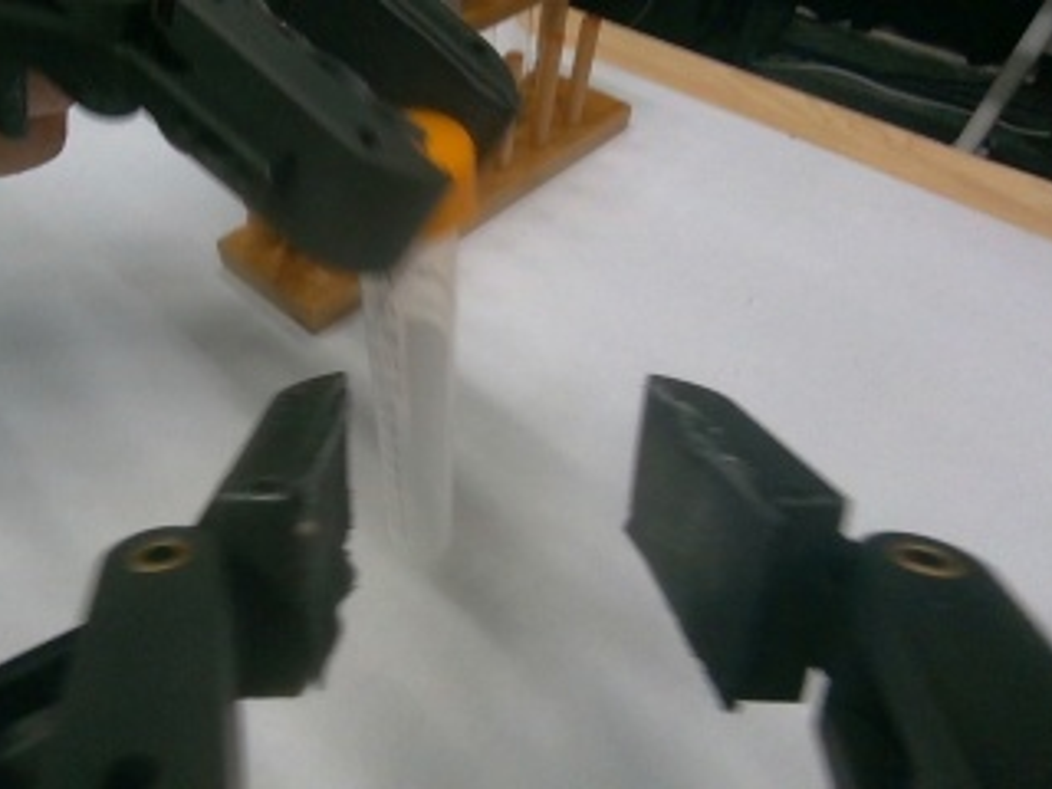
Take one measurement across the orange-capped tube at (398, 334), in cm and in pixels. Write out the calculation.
Physical size ≈ 1.5 cm
Edge pixels: (369, 332), (451, 338)
Size in the image = √((451 - 369)² + (338 - 332)²) = 82 px
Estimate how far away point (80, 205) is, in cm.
36.8
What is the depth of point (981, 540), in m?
0.243
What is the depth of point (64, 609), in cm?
22.7
